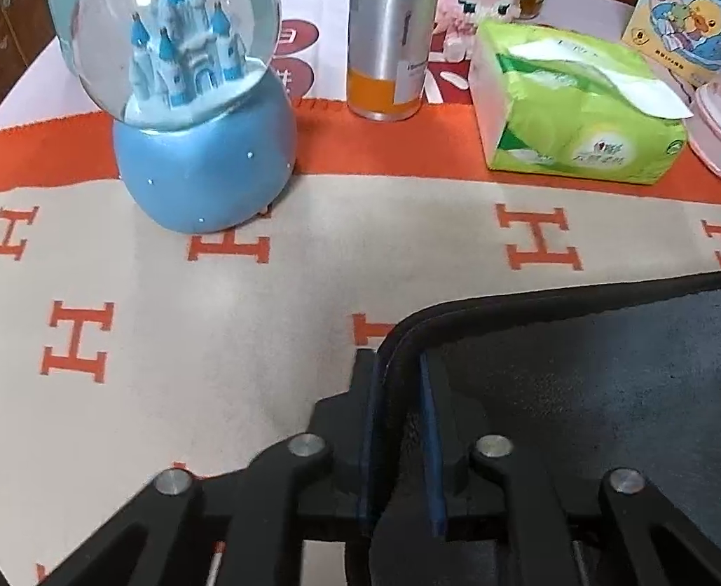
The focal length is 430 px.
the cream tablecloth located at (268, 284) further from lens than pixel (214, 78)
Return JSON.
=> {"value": true}
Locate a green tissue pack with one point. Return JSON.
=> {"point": [575, 116]}
